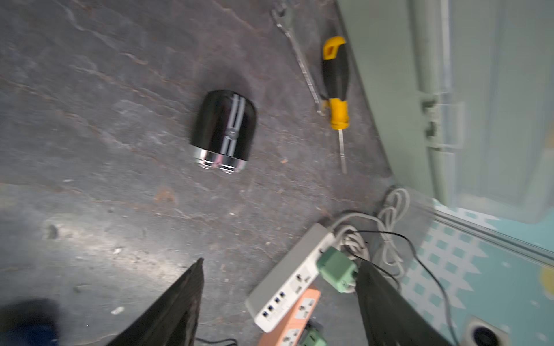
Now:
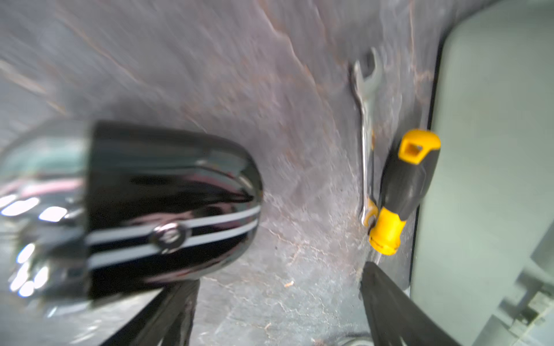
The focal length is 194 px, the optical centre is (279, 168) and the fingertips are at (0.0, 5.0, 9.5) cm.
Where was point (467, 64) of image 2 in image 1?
out of view
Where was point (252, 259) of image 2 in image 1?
[255, 142]
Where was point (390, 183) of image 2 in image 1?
[327, 79]
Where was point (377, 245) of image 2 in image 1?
[334, 125]
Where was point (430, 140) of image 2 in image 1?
[337, 40]
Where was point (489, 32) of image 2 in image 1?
out of view
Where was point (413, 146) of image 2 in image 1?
[329, 49]
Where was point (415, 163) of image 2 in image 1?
[333, 58]
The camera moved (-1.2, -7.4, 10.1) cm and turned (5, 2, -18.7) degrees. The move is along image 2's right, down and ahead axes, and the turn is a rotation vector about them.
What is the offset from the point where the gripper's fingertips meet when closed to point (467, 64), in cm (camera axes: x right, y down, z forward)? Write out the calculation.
Match in image 1: out of view, so can't triangulate
Depth ≈ 12.7 cm
Right of the camera ≈ 12.4 cm
Down from the camera ≈ -6.4 cm
Offset = (right, down, depth) − fingertips = (12.4, -6.4, 12.7) − (0.0, 5.0, 9.5) = (12.4, -11.4, 3.2) cm
Between the fingers? no
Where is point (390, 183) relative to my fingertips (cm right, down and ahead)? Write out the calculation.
Match in image 1: (327, 79)
Lens distortion: small, but non-square pixels can throw off triangulation
Depth ≈ 16.1 cm
Right of the camera = (x − centre x) × depth / focal length = (390 − 279) × 16.1 / 194 = 9.2 cm
Down from the camera = (y − centre y) × depth / focal length = (183 − 168) × 16.1 / 194 = 1.2 cm
Offset = (right, down, depth) − fingertips = (9.2, 1.2, 16.1) − (0.0, 5.0, 9.5) = (9.2, -3.8, 6.6) cm
Between the fingers? no
